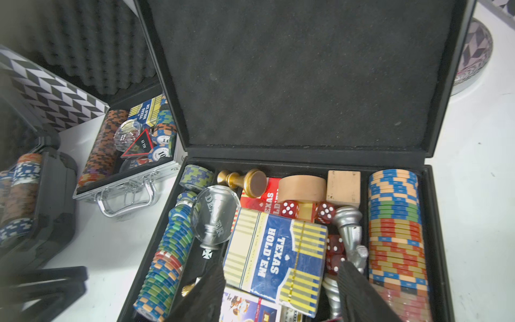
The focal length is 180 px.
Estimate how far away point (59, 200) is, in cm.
31.5
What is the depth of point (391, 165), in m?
0.187
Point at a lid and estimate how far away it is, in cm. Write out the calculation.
Pixel: (310, 81)
Opposite edges: (161, 83), (452, 83)
Apparent size = 452 − 161 = 291 px
Real size ≈ 29.1 cm
Depth = focal length × real size ÷ apparent size = 180 × 29.1 ÷ 291 = 18.0 cm
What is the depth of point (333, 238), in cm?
17.6
